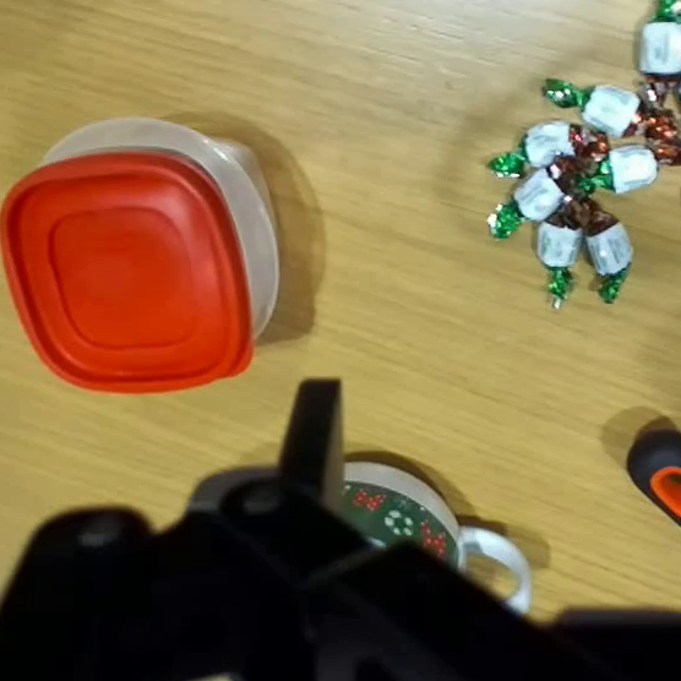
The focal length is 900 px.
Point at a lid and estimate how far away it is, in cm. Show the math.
Location: (129, 266)
Edges: (100, 153), (151, 391)
Span in pixels = sqrt((151 - 100)**2 + (391 - 153)**2) = 243 px
Physical span ~ 11.5 cm
Distance = focal length * physical span / span in pixels = 900 * 11.5 / 243 = 42.6 cm
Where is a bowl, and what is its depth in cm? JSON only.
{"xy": [252, 217], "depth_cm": 40.7}
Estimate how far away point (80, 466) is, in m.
0.56
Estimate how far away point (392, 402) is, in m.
0.51
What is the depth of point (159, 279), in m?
0.41
